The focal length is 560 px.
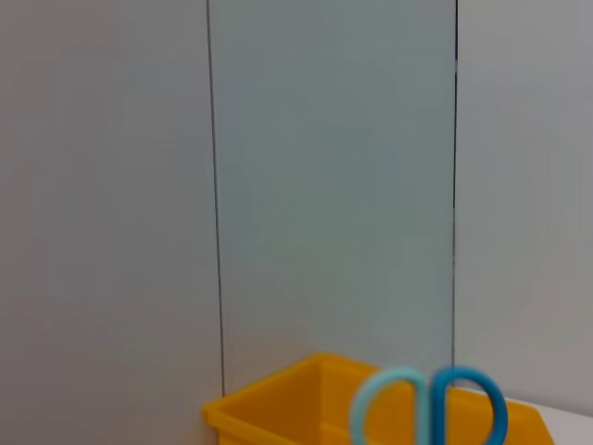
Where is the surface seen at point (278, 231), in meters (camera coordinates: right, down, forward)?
(-0.010, 0.005, 0.452)

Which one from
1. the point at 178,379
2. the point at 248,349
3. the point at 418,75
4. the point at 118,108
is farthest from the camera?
the point at 418,75

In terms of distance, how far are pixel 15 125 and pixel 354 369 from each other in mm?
317

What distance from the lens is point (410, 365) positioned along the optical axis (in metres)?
0.653

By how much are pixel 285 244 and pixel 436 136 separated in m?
0.299

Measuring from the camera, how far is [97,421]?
336 millimetres

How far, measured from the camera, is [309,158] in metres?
0.478

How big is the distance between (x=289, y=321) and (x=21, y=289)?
0.230 m

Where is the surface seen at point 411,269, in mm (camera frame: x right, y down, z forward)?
(138, 50, 644)

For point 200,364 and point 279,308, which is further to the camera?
point 279,308

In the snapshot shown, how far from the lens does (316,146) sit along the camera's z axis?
0.484 m

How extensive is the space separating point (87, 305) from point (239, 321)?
0.129m

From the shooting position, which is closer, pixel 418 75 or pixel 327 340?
pixel 327 340

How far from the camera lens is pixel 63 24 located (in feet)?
0.988

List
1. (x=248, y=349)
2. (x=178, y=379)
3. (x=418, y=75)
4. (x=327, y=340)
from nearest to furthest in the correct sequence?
(x=178, y=379), (x=248, y=349), (x=327, y=340), (x=418, y=75)

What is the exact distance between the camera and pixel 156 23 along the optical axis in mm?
347

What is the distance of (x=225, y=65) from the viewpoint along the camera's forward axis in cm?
39.4

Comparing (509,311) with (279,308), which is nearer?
(279,308)

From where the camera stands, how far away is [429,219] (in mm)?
670

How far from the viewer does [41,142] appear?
29.7cm

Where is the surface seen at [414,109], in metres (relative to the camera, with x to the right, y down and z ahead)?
(0.136, -0.126, 0.620)

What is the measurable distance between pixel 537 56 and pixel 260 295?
0.426 metres

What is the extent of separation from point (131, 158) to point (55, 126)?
4.9 centimetres
